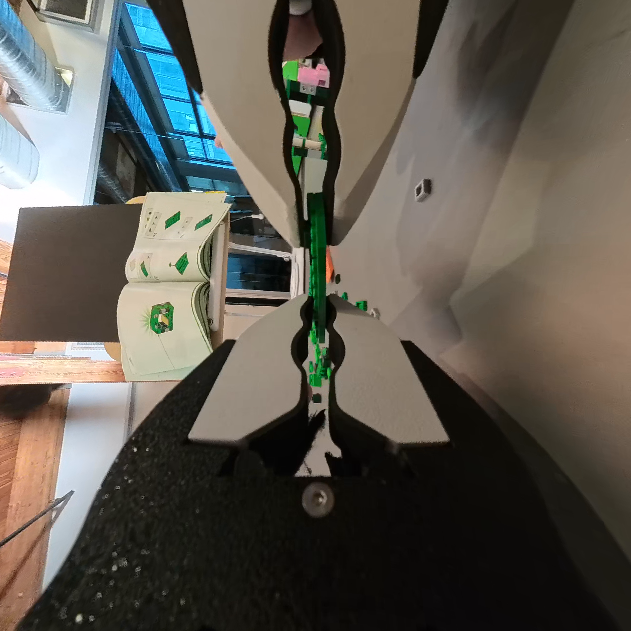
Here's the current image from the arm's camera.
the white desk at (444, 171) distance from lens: 0.121 m.
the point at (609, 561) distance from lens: 0.060 m.
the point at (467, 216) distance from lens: 0.106 m.
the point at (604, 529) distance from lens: 0.062 m.
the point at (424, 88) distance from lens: 0.139 m.
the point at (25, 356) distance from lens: 2.379 m.
